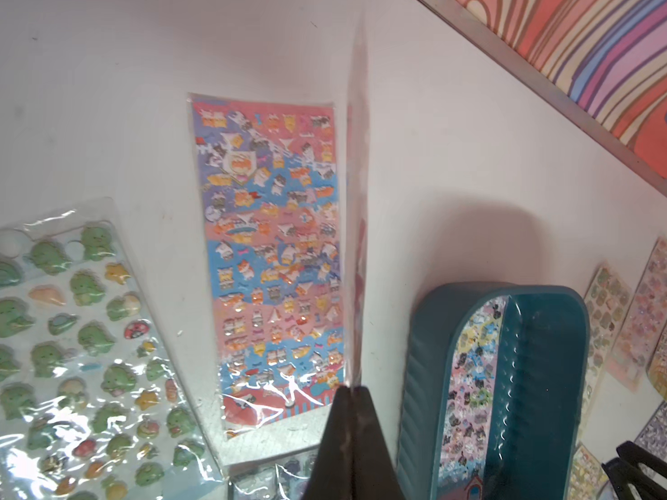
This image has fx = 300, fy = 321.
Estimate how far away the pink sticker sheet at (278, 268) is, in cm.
21.0
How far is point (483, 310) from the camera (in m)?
0.304
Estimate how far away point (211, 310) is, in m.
0.209
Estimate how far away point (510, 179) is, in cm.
30.7
